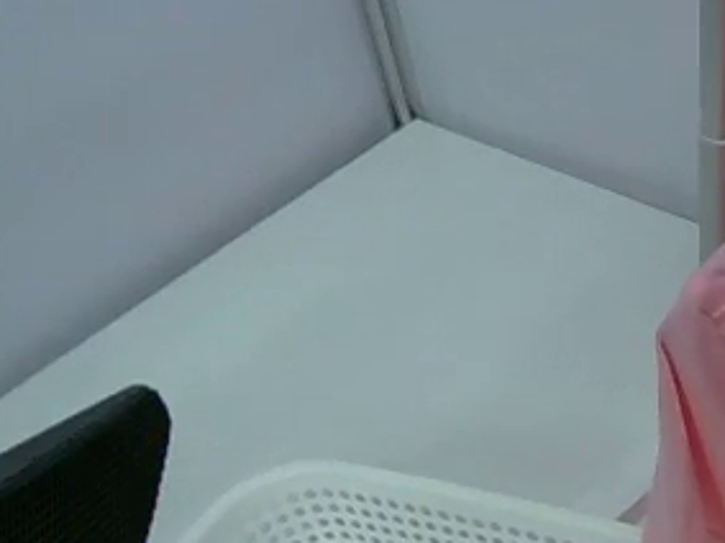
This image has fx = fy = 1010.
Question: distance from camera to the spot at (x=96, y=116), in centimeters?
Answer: Looks like 92.5 cm.

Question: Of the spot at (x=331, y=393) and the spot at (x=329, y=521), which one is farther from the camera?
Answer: The spot at (x=331, y=393) is further away.

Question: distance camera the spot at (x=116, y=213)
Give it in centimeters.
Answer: Estimated at 97.2 cm.

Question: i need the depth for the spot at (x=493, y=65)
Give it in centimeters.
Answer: About 97.3 cm from the camera.

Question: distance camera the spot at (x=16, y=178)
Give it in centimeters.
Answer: Around 89.8 cm.

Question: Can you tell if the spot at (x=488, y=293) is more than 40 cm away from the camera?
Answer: yes

